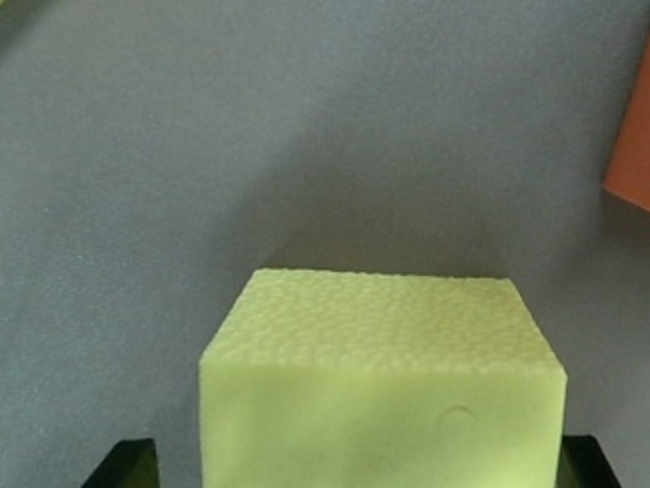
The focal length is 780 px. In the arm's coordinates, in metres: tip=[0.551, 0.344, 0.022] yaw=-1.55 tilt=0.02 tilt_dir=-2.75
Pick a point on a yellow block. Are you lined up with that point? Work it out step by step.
Yellow block: pixel (375, 463)
Spot straight below the gripper: (357, 459)
Offset right in the image ≈ 0.004 m
Offset up in the image ≈ 0.017 m
Image right, in the arm's axes = (cos(yaw), sin(yaw)) = (cos(-1.55), sin(-1.55)) = (0.021, -1.000)
Image up, in the arm's axes = (-sin(yaw), cos(yaw)) = (1.000, 0.021)
Move = offset right · image right + offset up · image up = 0.004 · (0.021, -1.000) + 0.017 · (1.000, 0.021) = (0.017, -0.004) m
New position = tip + move = (0.551, 0.344) + (0.017, -0.004) = (0.568, 0.340) m
Length of the move = √(0.017² + (-0.004)²) = 0.017 m
Lined up (within 0.02 m)? 0.017 < 0.02, so yes
